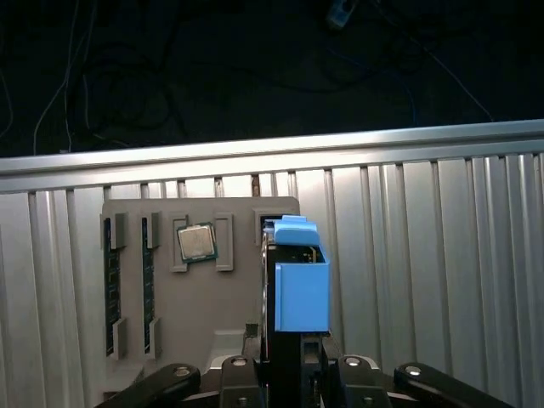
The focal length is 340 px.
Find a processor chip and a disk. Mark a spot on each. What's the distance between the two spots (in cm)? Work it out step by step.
Processor chip: pixel (197, 243), depth ≈ 34.4 cm
Disk: pixel (302, 293), depth ≈ 11.9 cm
Difference across the image ≈ 8.7 cm
Depth difference = 34.4 - 11.9 = 22.5 cm
Straight-line distance = sqrt(difference across the image^2 + depth difference^2) = sqrt(8.7^2 + 22.5^2) = 24.1 cm
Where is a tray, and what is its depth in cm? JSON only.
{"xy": [230, 307], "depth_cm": 35.7}
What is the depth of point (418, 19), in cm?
123.5
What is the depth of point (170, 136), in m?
1.20
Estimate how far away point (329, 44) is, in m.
1.22
